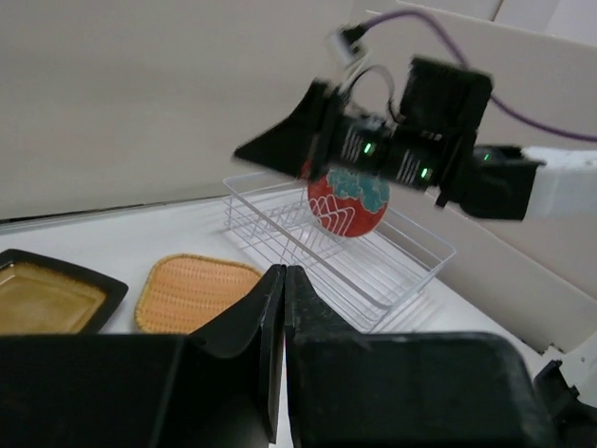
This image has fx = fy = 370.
| pixel x=141, y=302 range from camera (meters) | 0.539 |
| pixel x=103, y=185 camera distance (meters) | 0.716 |
| estimated depth of pixel x=275, y=254 (meters) | 0.761 |
| 3D distance between pixel x=44, y=127 and pixel x=177, y=196 (meters) | 0.300 |
| pixel x=44, y=127 depth value (meters) | 0.598 |
| pixel x=335, y=79 or pixel x=498, y=212 in front | pixel x=498, y=212 |
| pixel x=177, y=196 range from camera (meters) | 0.848 |
